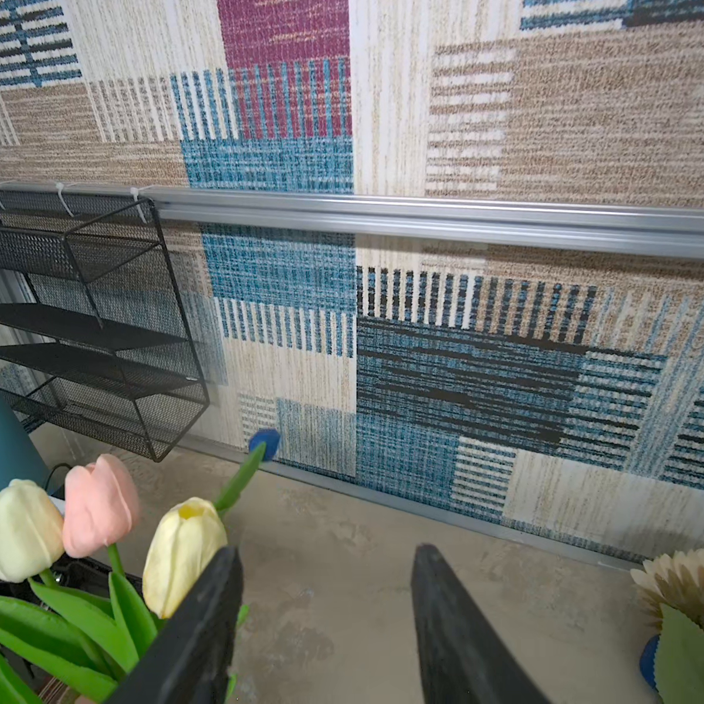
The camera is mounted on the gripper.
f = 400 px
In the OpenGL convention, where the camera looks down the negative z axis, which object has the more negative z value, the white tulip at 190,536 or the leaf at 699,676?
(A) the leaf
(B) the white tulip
A

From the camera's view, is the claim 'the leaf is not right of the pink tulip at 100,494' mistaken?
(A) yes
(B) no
A

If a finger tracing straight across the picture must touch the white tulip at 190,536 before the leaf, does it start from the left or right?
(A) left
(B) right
A

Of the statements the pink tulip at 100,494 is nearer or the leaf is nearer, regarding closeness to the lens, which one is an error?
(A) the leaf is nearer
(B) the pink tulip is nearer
A

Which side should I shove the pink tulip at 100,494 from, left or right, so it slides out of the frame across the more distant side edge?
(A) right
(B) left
B

